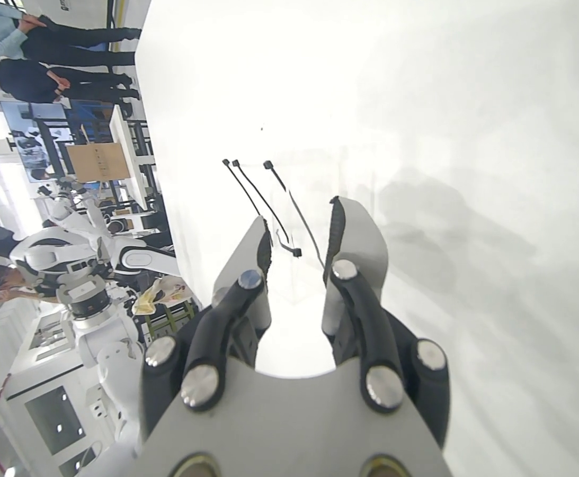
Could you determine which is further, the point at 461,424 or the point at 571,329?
the point at 461,424

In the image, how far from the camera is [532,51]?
0.209 feet

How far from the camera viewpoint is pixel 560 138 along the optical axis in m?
0.065

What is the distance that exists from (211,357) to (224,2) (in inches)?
10.45

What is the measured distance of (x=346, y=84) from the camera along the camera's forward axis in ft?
0.405

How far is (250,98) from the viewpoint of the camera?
20.6 centimetres

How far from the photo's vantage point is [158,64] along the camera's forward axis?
0.375 m

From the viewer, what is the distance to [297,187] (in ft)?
0.620

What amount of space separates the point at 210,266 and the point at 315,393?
1.603ft

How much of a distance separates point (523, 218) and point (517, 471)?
4.76 inches

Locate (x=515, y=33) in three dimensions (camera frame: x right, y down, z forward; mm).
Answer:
(76, -69, 65)

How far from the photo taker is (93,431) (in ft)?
14.681

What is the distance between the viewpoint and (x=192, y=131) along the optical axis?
1.151 ft

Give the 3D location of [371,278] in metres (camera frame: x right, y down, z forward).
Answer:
(0.031, 0.015, 0.087)

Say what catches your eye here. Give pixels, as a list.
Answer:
- black zip ties (260, 196)

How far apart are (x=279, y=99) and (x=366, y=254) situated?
0.146 metres

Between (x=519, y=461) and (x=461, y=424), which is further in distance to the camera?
(x=461, y=424)

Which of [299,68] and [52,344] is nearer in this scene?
[299,68]
